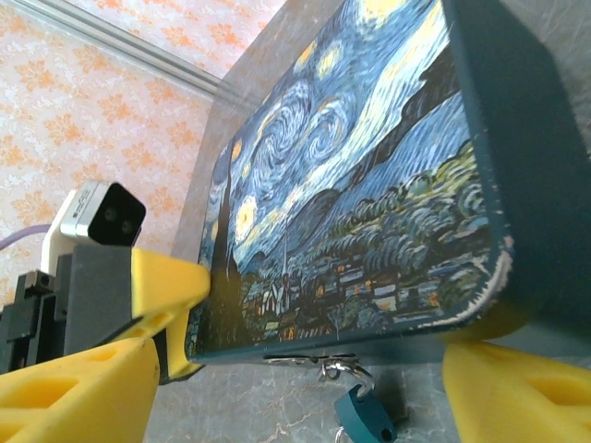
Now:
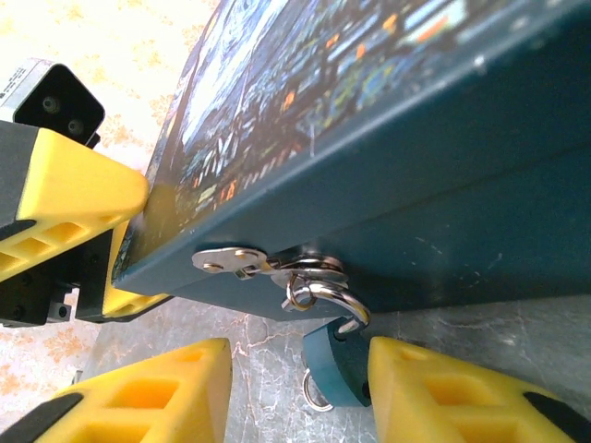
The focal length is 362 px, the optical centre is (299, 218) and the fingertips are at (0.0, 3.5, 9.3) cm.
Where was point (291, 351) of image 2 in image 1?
[327, 426]
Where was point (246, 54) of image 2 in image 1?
[281, 221]
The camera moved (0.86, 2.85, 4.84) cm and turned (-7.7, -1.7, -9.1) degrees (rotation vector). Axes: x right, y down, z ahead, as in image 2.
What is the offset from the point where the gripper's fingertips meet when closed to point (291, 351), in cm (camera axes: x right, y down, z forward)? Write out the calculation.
Match in image 1: (327, 426)
Lens distortion: small
With the camera's turn undone = (327, 426) rotated by (7.7, 1.7, 9.1) degrees = (308, 368)
Parallax in x = 308 − 291 = 17 px
Pixels from centre = 308 − 299 = 9 px
Depth = (focal length × move right − pixels from centre × move ahead) / parallax = (362 × 0.86 − 9 × 4.84) / 17 = (311.32 − 43.56) / 17 = 267.76 / 17 = 15.8 cm
Right of the camera = (x − centre x) × depth / focal length = (291 − 299) × 15.8 / 362 = -0.3 cm
Down from the camera = (y − centre y) × depth / focal length = (351 − 218) × 15.8 / 362 = 5.8 cm
Offset = (right, down, depth) − fingertips = (-0.3, 5.8, 15.8) − (0.0, 3.5, 9.3) = (-0.3, 2.3, 6.5) cm
Would the fingertips close on that exact spot? no
